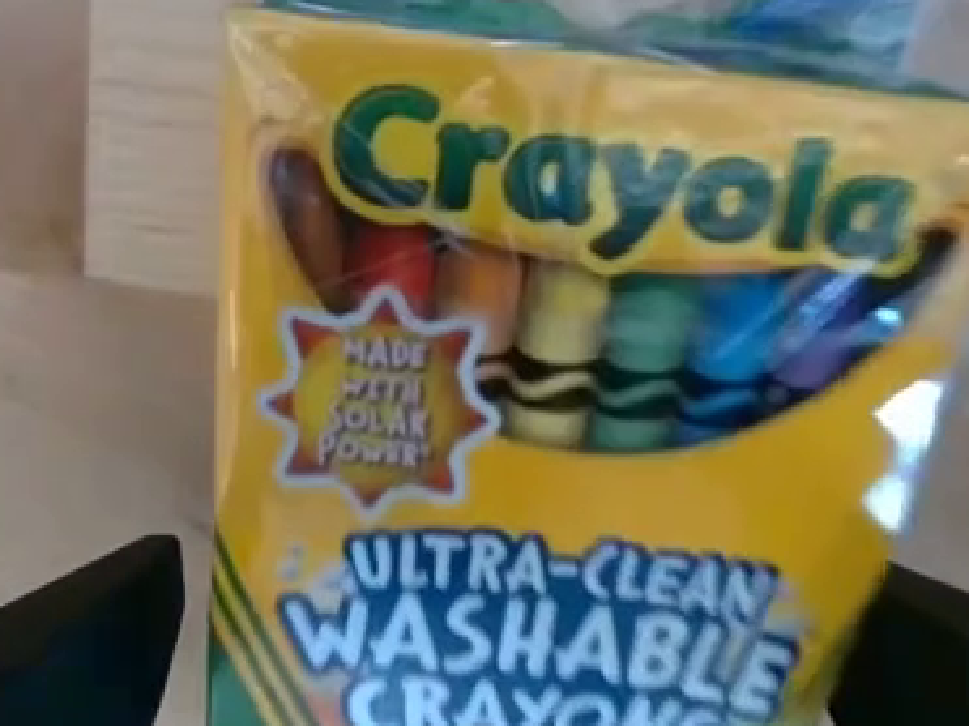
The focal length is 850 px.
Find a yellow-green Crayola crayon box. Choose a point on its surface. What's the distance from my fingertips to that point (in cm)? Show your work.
Where the fingertips would meet: at (505, 568), depth ≈ 10.9 cm
Yellow-green Crayola crayon box: at (607, 283), depth ≈ 7.4 cm
Ahead = object depth − fingertip depth = 7.4 − 10.9 = -3.5 cm
Right of the fingertips ≈ 0.5 cm
Down from the fingertips ≈ -3.1 cm
Distance = √(ahead² + right² + down²) = √((-3.5)² + 0.5² + (-3.1)²) = 4.7 cm
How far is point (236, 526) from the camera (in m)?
0.08
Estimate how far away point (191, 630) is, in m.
0.12
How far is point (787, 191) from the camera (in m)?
0.07
